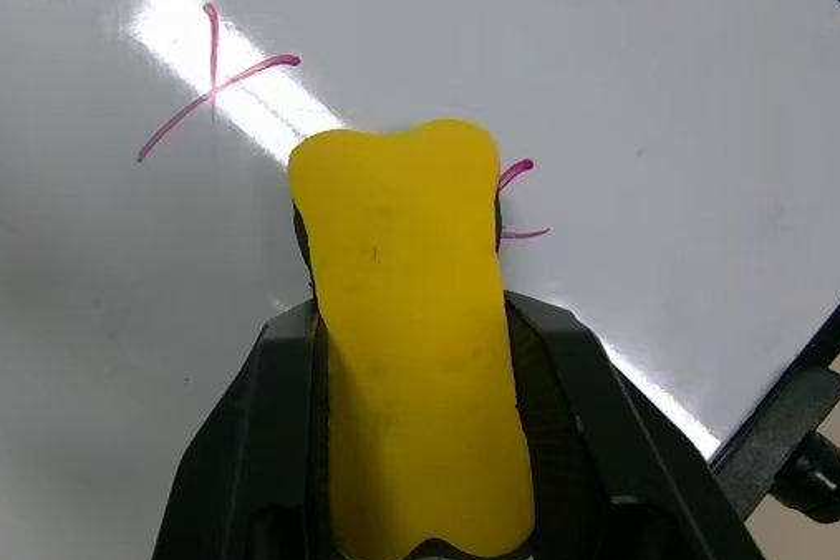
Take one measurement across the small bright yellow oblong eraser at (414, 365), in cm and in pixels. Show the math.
Actual size ≈ 5.9 cm
Edge pixels: (390, 133), (432, 540)
Size in pixels = sqrt((432 - 390)^2 + (540 - 133)^2) = 409 px
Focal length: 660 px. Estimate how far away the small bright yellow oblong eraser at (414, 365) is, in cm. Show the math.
Distance from the camera = focal length * actual size / size in pixels = 660 * 5.9 / 409 = 9.5 cm
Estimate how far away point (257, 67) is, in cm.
13.4
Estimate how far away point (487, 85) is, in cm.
13.0
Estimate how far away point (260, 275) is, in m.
0.129
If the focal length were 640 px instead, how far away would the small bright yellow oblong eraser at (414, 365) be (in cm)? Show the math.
Distance from the camera = focal length * actual size / size in pixels = 640 * 5.9 / 409 = 9.2 cm
